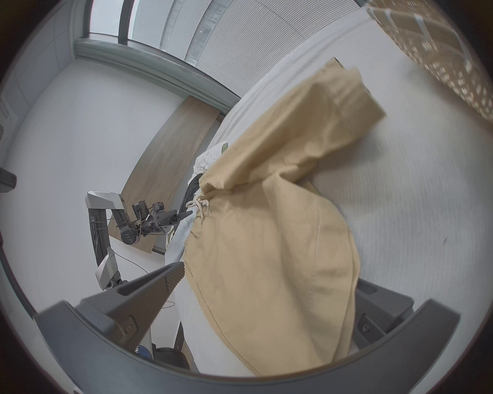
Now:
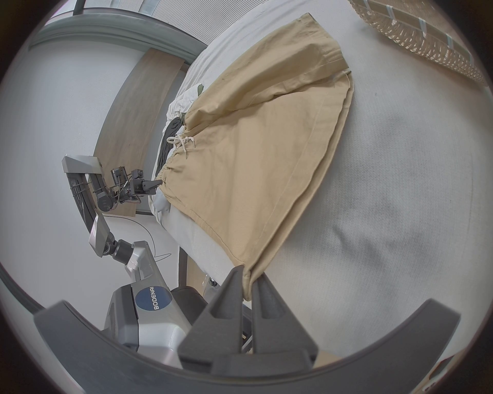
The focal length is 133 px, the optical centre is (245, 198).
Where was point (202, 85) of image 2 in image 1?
[226, 145]
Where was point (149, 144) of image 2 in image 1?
[178, 188]
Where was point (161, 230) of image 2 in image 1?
hidden
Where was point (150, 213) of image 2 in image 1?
[164, 254]
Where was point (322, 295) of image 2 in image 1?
out of view
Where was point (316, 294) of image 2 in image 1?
out of view
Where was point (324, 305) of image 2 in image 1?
out of view
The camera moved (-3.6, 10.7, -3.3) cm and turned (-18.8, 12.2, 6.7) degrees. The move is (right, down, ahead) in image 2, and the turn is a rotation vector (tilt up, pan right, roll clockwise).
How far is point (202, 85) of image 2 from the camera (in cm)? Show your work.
Match in image 1: (226, 145)
Lens distortion: too large to triangulate
Depth by eye ≈ 44.6 cm
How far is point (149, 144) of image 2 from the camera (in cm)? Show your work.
Match in image 1: (178, 188)
Lens distortion: too large to triangulate
Depth by eye ≈ 84.2 cm
